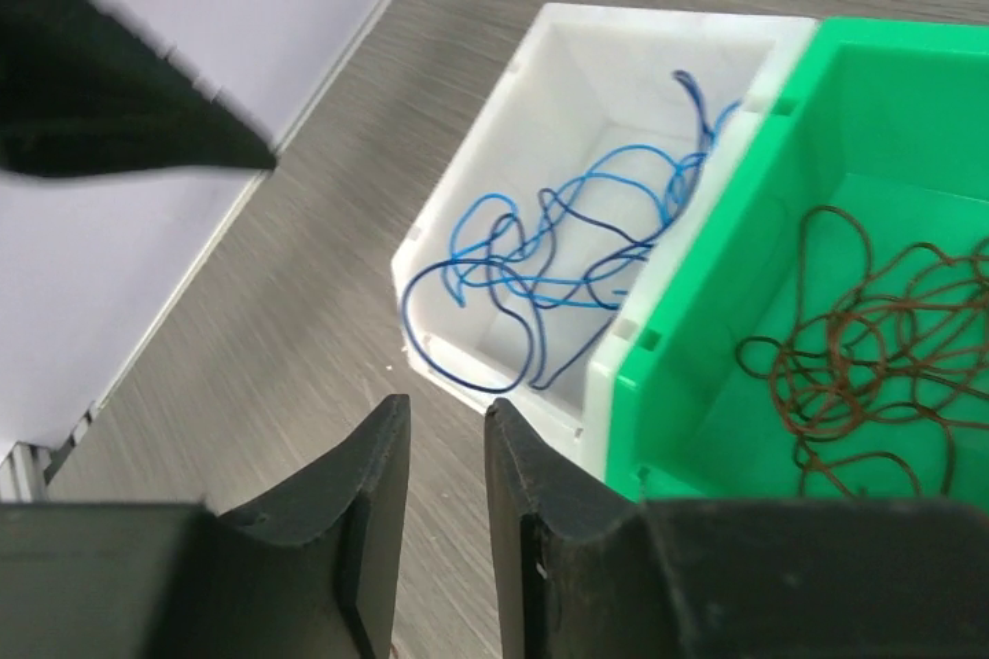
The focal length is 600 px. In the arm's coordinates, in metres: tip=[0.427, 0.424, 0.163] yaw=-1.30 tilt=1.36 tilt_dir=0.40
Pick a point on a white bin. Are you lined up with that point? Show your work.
White bin: at (585, 96)
Spot straight below the gripper: (614, 499)
Error right in the image ≈ 0.021 m (measured in the arm's xy plane; from this camera angle, the point appears left of the landing spot)
Error up in the image ≈ 0.190 m
Image right, in the arm's axes = (cos(yaw), sin(yaw)) = (cos(-1.30), sin(-1.30)) = (0.267, -0.964)
Image up, in the arm's axes = (-sin(yaw), cos(yaw)) = (0.964, 0.267)
Move = error right × image right + error up × image up = 0.021 × (0.267, -0.964) + 0.190 × (0.964, 0.267) = (0.189, 0.030) m
New position = tip + move = (0.427, 0.424) + (0.189, 0.030) = (0.616, 0.454) m
Length of the move = √(0.189² + 0.030²) = 0.191 m
Lined up (within 0.02 m)? 0.191 ≥ 0.02, so no
